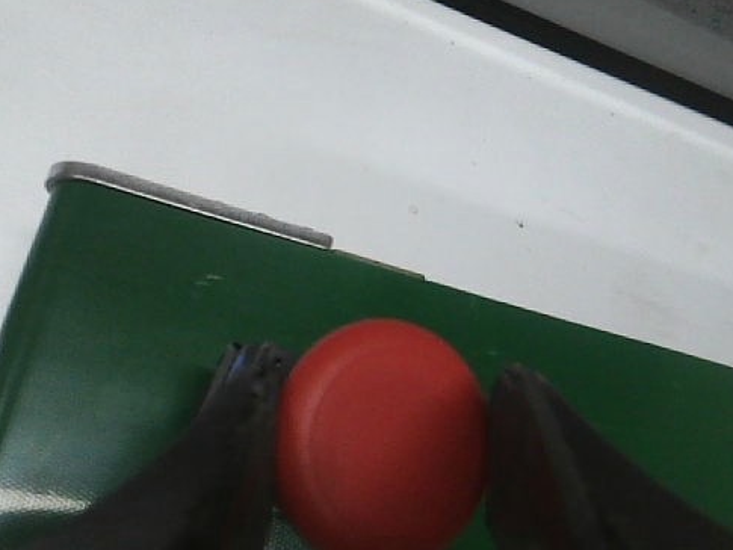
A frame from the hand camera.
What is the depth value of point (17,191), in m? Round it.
0.27 m
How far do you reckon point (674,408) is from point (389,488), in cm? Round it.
17 cm
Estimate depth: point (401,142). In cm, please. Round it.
33 cm
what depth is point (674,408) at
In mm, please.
255 mm
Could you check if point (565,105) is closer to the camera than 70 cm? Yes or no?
yes
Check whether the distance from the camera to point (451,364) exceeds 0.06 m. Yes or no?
yes
